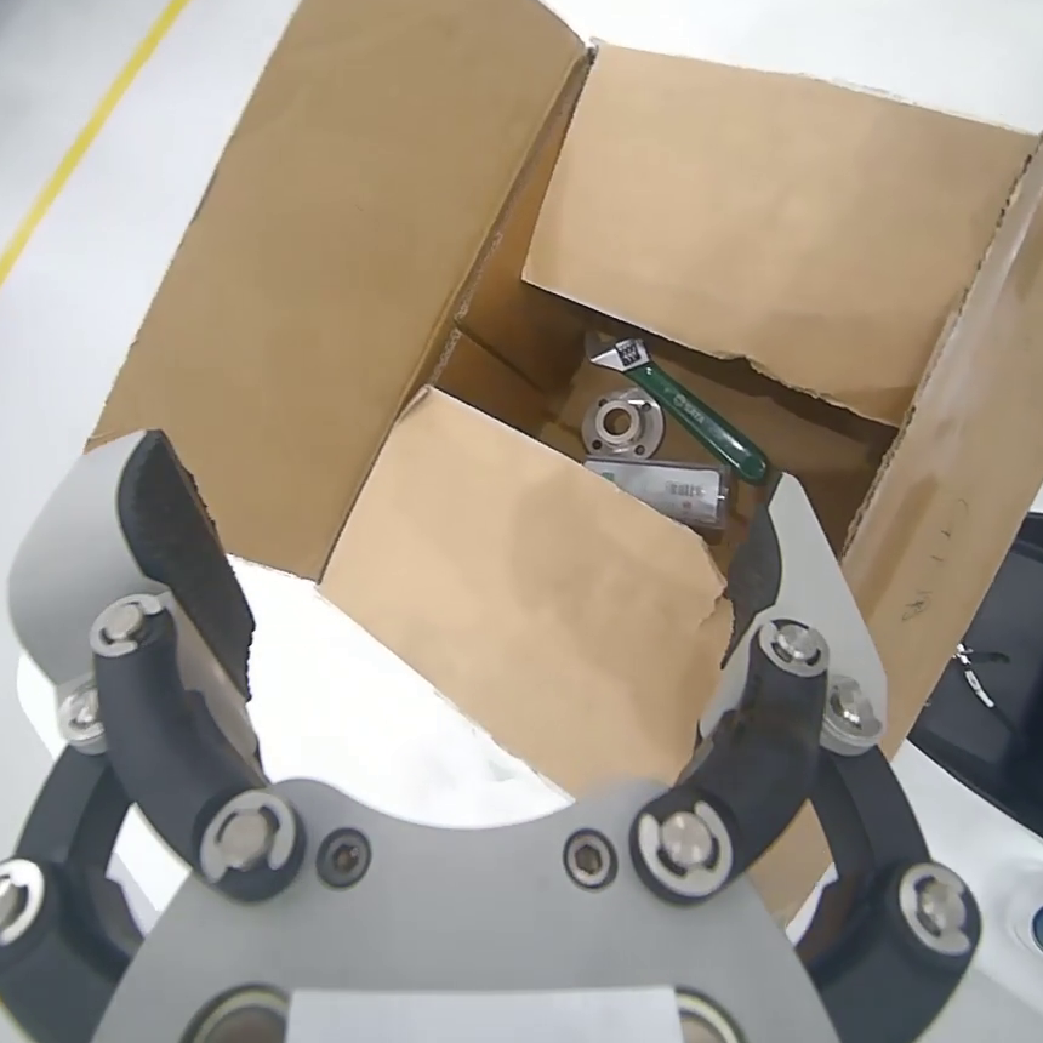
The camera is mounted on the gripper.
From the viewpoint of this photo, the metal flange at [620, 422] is 39 centimetres away.
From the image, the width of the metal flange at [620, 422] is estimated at 5 centimetres.
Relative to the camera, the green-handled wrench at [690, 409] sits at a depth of 36 centimetres.
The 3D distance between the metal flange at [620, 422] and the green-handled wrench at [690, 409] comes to 5 centimetres.
